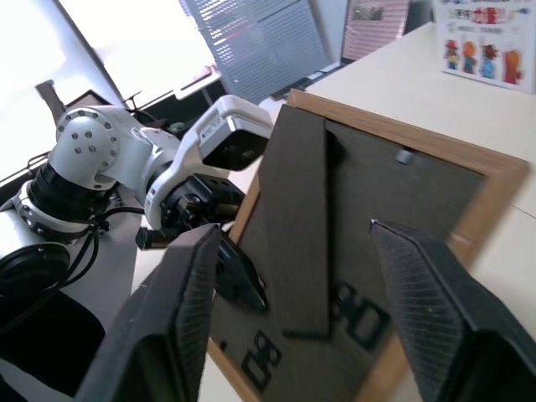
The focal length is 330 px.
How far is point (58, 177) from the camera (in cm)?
27.9
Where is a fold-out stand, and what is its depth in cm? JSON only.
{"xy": [303, 227], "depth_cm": 17.5}
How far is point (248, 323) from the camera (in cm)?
20.0
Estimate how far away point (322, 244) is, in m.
0.168
